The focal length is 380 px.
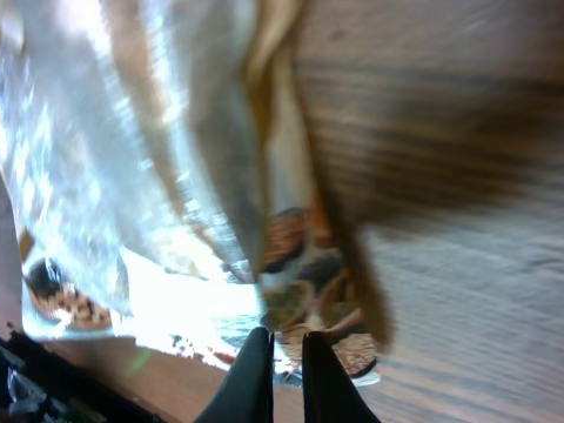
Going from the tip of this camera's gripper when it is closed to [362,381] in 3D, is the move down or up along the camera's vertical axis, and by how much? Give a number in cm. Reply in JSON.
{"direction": "down", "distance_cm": 3.0}

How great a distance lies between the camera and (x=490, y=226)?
89mm

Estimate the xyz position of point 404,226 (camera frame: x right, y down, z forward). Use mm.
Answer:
(33, 4, 101)

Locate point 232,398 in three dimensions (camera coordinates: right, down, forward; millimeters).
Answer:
(-8, 31, 62)

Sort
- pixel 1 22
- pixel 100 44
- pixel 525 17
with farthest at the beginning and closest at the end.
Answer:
pixel 1 22, pixel 100 44, pixel 525 17

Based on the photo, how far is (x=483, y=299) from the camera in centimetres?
10.0

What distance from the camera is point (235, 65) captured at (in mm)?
95

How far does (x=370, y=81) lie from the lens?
0.280ft

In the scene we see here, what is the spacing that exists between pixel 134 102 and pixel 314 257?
72 millimetres

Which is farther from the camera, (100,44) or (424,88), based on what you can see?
(100,44)

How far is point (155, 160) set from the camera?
0.402 feet

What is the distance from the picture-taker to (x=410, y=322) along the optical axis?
0.118 meters

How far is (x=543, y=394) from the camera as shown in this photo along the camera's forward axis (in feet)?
0.349

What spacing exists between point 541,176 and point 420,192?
2.6 centimetres

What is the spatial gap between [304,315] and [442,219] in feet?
0.168

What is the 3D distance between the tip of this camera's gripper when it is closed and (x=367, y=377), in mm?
61

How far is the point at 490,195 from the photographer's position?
0.279 ft

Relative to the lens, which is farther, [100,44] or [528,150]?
[100,44]

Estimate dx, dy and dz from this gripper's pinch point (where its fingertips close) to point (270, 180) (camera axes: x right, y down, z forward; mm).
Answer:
(-7, -43, 11)

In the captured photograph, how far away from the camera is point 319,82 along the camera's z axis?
92 mm

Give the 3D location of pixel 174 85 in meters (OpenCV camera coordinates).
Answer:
(-0.029, -0.035, 0.106)

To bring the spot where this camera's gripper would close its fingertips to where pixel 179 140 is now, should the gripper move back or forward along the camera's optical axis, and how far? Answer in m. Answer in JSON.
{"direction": "forward", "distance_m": 0.018}

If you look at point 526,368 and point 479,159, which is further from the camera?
point 526,368

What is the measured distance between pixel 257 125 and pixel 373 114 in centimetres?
3.0

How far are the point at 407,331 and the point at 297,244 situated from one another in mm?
47

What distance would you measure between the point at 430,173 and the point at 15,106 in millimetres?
158

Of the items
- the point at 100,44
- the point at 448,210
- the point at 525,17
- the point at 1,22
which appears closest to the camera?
the point at 525,17
